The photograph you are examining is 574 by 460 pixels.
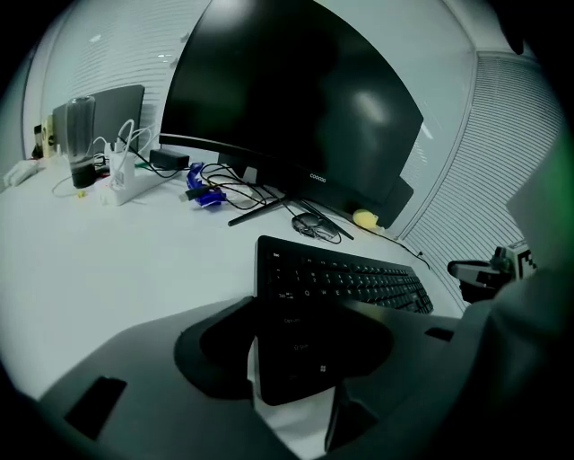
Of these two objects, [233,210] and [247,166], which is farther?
[247,166]

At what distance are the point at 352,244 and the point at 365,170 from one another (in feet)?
0.656

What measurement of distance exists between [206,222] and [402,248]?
777 millimetres

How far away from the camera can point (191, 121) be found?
0.497 feet

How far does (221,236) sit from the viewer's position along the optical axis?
0.197 metres

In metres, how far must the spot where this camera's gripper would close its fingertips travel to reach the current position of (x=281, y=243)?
0.043

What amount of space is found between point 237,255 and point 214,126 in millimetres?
205

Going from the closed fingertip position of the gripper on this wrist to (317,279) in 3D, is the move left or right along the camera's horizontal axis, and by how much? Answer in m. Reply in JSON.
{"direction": "right", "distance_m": 0.019}

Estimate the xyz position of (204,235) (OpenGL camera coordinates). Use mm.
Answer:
(-119, -9, -184)

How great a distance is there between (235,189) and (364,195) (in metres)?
0.341

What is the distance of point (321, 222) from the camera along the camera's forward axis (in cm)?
28.3

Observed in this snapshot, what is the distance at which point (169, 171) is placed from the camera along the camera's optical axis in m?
0.260

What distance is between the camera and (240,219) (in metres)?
0.238

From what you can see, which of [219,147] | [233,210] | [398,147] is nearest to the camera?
[219,147]

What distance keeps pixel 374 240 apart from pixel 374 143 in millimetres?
324

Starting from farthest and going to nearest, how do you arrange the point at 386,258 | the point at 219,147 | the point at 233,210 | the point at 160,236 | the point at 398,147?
the point at 386,258
the point at 398,147
the point at 233,210
the point at 219,147
the point at 160,236

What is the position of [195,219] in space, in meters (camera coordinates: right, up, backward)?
(-0.148, 0.017, -0.200)

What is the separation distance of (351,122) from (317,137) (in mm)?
90

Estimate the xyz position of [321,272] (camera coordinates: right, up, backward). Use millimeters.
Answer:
(32, -37, -114)

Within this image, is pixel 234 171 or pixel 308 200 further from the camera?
pixel 308 200

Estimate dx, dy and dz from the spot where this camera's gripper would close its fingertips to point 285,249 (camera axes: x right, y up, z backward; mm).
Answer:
(-7, 37, -5)

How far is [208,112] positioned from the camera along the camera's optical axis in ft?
0.501

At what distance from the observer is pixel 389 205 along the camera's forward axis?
1.680 feet

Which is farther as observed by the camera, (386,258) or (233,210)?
(386,258)

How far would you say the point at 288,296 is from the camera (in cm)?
9.6

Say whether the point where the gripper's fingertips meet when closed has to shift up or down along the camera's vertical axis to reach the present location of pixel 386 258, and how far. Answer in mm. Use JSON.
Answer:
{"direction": "down", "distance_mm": 38}

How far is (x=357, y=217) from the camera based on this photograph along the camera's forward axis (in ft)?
1.503
